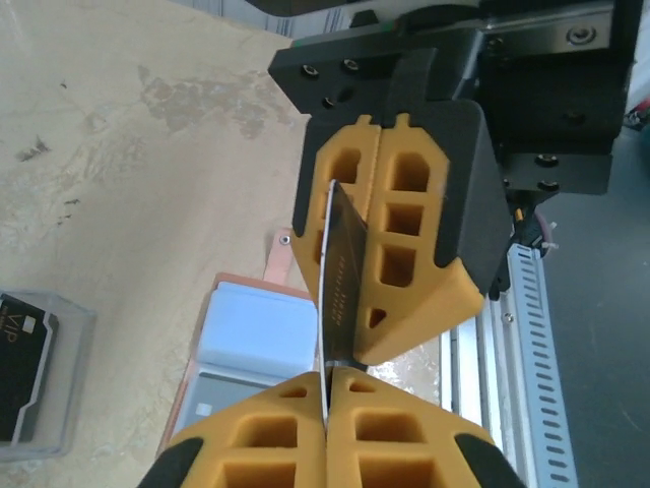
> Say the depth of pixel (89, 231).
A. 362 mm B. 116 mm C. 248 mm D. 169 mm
A.
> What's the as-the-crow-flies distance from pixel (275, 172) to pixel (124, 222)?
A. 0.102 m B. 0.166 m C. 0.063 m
B.
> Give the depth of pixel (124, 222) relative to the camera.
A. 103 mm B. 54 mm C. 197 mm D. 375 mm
D.
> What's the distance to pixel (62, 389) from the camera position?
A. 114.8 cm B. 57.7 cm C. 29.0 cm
C.
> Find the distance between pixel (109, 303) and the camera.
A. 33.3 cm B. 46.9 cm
A.
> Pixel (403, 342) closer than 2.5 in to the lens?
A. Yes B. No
B.
